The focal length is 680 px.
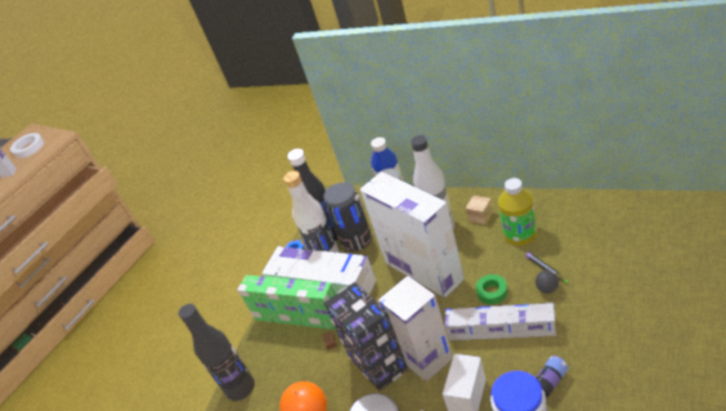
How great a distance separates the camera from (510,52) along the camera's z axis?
54.64 inches

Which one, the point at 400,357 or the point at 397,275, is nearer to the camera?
the point at 400,357

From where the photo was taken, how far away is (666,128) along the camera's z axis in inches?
54.98

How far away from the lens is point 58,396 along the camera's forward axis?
7.187ft

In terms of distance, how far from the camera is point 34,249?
2.210m

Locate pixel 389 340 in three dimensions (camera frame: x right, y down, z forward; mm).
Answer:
(44, 225, 1117)

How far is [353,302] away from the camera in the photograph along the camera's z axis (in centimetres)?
111.7

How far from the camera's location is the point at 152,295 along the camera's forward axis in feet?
7.986

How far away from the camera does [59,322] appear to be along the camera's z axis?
2.345 meters

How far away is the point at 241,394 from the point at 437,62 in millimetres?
789

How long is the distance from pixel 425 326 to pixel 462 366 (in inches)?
3.51

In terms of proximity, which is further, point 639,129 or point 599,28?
point 639,129

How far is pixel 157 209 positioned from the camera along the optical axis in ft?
9.262

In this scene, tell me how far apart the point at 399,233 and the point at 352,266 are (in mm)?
123

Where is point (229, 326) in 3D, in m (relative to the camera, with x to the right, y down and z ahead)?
(-0.440, 0.400, 2.221)

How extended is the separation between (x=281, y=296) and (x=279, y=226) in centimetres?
127.2

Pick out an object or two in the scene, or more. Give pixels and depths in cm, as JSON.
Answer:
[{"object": "jar", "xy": [519, 407], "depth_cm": 97.4}, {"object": "box", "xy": [501, 322], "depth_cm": 115.7}]
